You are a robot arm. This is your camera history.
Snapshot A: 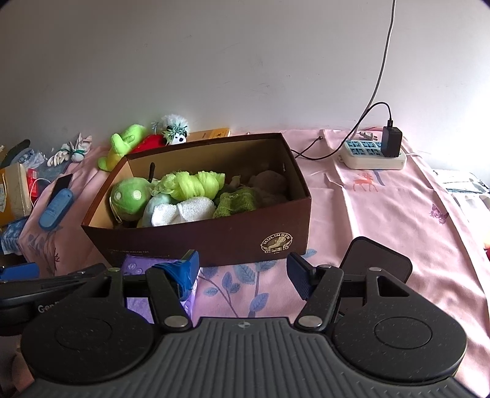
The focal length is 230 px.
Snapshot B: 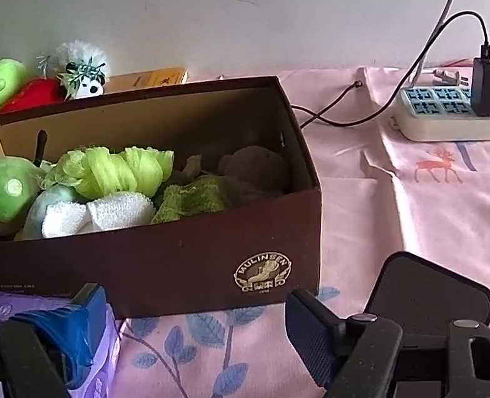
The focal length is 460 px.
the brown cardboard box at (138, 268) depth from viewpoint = 0.33 m.
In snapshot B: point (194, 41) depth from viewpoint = 0.73 m.
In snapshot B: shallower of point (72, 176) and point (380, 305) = Point (380, 305).
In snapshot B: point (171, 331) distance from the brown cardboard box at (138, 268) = 0.07 m.
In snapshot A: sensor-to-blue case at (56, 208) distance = 0.47 m.
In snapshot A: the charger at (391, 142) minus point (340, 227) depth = 0.07 m.
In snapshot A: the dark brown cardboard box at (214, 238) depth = 0.28 m.
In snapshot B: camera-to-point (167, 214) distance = 0.36 m.
